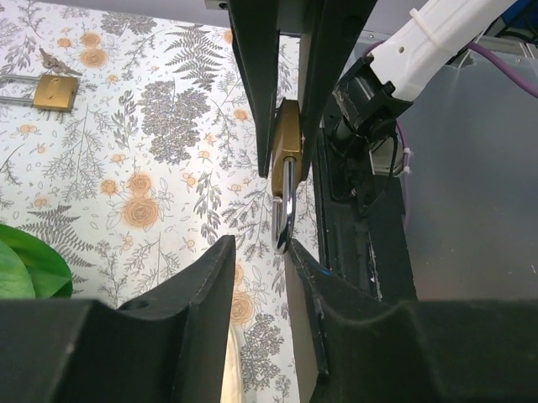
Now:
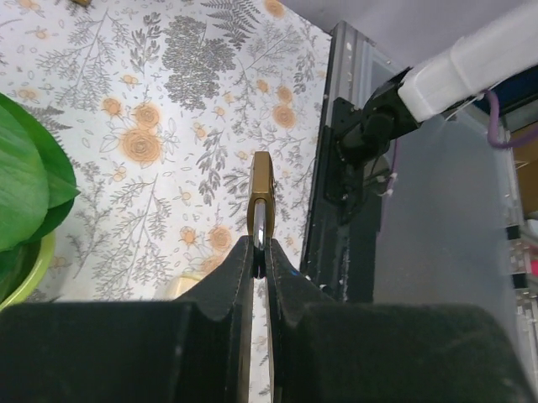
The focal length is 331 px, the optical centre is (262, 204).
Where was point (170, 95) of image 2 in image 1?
[156, 157]
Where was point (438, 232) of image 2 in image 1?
[481, 193]
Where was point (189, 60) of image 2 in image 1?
[166, 119]
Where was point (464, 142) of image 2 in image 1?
[490, 82]
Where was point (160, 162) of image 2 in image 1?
[160, 220]
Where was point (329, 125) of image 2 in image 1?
[319, 125]
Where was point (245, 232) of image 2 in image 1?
[256, 260]
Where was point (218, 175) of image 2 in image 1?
[216, 214]
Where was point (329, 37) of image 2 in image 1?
[298, 39]
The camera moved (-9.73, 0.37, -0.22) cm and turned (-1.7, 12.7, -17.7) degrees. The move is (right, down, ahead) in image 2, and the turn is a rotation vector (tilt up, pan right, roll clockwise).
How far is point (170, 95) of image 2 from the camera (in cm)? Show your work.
Same point in image 1: (156, 157)
Lens distortion: small
With the camera's turn undone = (156, 157) rotated by (1.7, -12.7, 17.7) degrees = (92, 97)
Disparity in x = 92 - 170 = -78 px
Pixels from centre = 92 - 262 = -170 px
Depth = (focal length * move right - pixels from centre * move ahead) / disparity = (331 * (-9.73) - (-170) * (-0.22)) / (-78) = (-3220.63 - 37.4) / (-78) = -3258.03 / (-78) = 41.8 cm
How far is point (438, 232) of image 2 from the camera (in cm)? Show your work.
Same point in image 1: (481, 193)
Lens distortion: small
With the camera's turn undone = (481, 193) rotated by (1.7, -12.7, 17.7) degrees = (384, 234)
Disparity in x = 384 - 438 = -54 px
Pixels from centre = 384 - 262 = 122 px
Depth = (focal length * move right - pixels from centre * move ahead) / disparity = (331 * (-9.73) - 122 * (-0.22)) / (-54) = (-3220.63 - (-26.84)) / (-54) = -3193.79 / (-54) = 59.1 cm
